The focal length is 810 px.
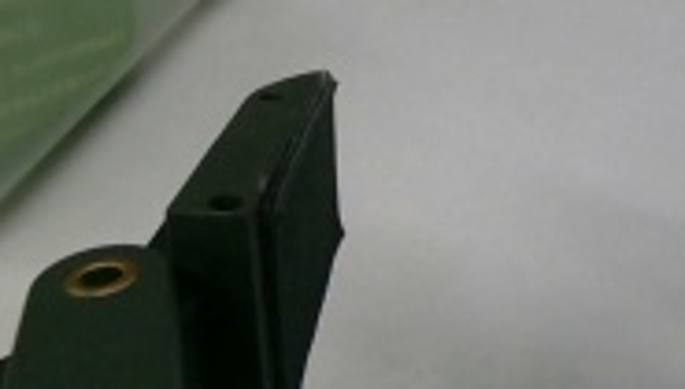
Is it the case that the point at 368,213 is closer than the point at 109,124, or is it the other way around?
the point at 368,213

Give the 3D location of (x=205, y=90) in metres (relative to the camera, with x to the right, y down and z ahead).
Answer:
(-0.031, -0.025, 0.193)

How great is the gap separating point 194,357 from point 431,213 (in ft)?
0.304

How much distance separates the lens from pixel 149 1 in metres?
0.192

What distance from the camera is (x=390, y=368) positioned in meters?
0.138

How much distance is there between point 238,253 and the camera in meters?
0.073

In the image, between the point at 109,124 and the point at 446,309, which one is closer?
the point at 446,309

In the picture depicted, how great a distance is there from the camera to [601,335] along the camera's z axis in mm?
135

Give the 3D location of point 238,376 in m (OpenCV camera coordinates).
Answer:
(-0.009, 0.016, 0.078)

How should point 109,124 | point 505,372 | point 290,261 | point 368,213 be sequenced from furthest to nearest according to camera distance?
point 109,124, point 368,213, point 505,372, point 290,261

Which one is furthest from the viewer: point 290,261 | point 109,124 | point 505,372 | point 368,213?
point 109,124

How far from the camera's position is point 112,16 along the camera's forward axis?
0.182m

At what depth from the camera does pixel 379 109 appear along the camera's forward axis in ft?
0.591

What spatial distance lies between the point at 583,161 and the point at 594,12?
0.051 metres

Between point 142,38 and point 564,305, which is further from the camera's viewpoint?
point 142,38

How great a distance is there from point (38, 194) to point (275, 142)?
0.357 feet

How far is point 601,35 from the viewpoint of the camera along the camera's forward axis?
185mm

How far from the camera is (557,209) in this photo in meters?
0.154

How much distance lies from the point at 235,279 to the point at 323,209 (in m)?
0.025

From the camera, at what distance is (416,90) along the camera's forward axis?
0.182 metres

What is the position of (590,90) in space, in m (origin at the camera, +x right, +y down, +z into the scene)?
(0.055, -0.023, 0.173)

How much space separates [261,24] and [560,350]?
11.6 cm
